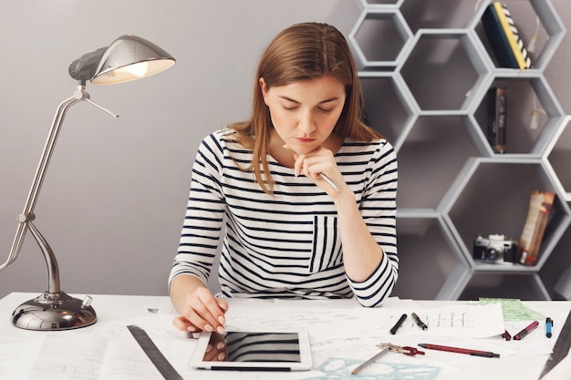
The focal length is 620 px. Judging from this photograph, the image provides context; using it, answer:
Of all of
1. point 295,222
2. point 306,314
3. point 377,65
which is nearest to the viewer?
point 306,314

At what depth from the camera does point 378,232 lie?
58.9 inches

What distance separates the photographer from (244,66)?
2.48 meters

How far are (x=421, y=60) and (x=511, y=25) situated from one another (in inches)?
14.1

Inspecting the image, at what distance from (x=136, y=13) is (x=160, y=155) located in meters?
0.56

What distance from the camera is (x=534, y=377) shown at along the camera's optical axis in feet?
3.07

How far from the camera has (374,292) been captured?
1330 millimetres

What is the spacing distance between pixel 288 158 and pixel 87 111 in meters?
1.25

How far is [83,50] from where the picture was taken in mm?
2438

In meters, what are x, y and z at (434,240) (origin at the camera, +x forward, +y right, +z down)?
(2.61, 0.62, 0.21)

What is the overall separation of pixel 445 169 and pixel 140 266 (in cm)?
131

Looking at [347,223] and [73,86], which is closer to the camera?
[347,223]

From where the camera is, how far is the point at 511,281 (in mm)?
2646

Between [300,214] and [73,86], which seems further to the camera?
[73,86]

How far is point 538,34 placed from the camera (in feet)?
8.28

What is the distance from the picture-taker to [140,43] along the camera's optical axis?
1102 mm

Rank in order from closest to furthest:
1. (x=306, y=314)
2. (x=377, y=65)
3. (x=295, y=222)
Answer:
(x=306, y=314)
(x=295, y=222)
(x=377, y=65)

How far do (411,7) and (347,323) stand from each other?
1675 mm

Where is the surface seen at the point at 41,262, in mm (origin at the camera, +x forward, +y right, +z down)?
(2516, -985, 295)

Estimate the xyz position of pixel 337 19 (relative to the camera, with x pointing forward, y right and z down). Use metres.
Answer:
(2.50, 0.21, -0.68)

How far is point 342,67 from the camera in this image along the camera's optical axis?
1369mm

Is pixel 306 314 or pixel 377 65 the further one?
pixel 377 65

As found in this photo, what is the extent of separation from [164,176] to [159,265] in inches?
14.4
